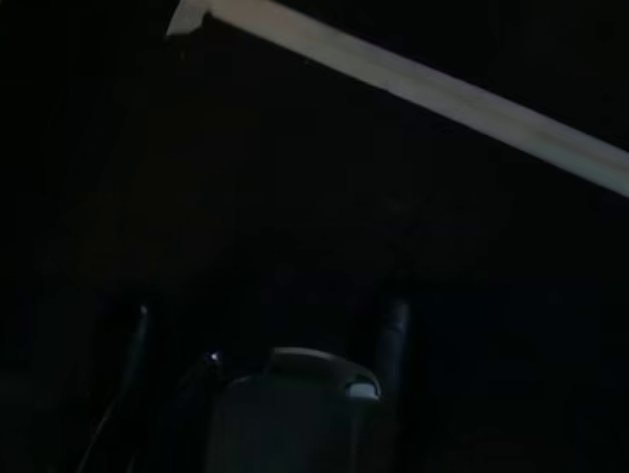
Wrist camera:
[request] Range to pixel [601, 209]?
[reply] ~60.0 centimetres
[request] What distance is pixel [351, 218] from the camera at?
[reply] ~64.5 centimetres
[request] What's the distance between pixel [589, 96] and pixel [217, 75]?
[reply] ~33.9 centimetres
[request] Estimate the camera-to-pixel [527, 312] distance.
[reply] ~61.0 centimetres
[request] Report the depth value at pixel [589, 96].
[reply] ~61.0 centimetres
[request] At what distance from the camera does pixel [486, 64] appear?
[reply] ~63.2 centimetres
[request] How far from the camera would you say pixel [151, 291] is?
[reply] ~68.8 centimetres
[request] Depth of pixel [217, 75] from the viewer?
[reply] ~68.6 centimetres
